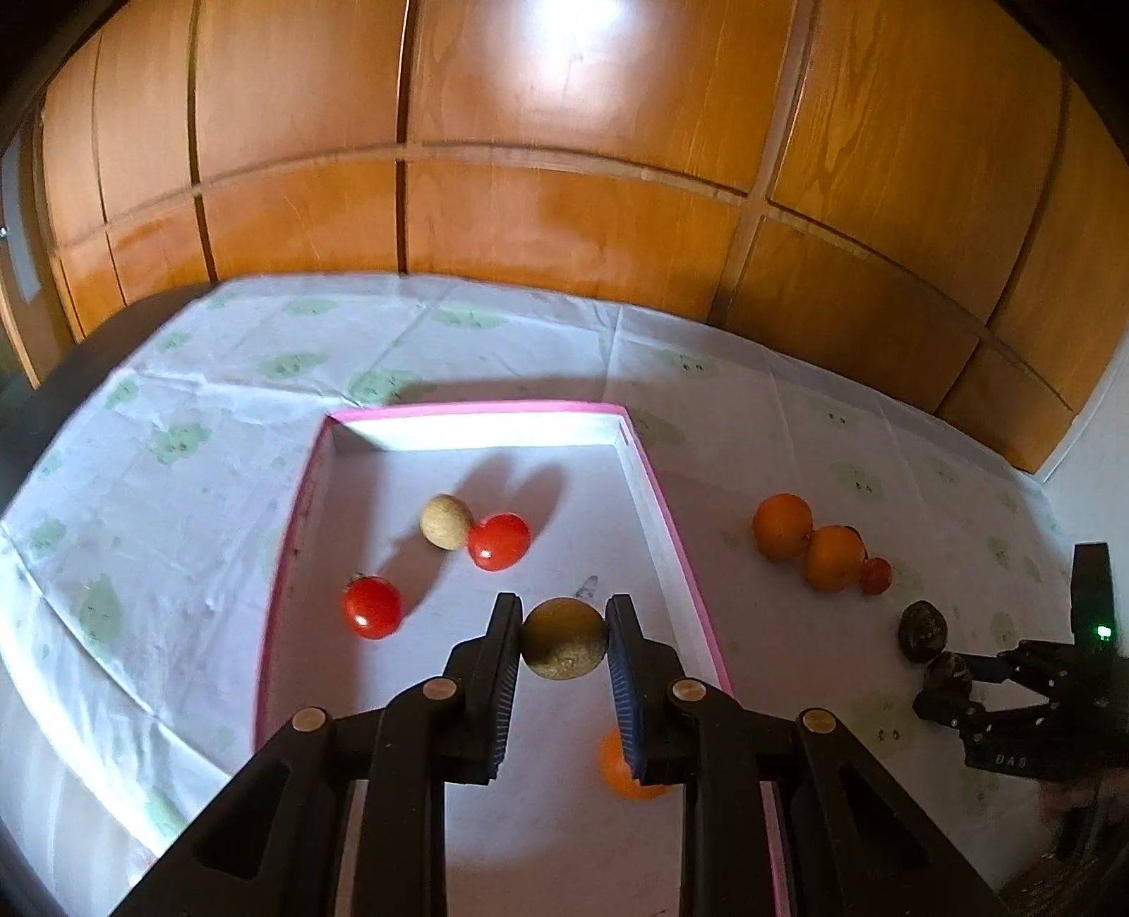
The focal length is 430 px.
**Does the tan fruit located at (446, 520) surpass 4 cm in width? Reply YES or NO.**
NO

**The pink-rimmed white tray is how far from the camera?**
24.0 cm

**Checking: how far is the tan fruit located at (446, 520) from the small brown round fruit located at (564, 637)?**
10.9 cm

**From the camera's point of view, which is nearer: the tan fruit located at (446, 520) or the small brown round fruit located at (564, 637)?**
the small brown round fruit

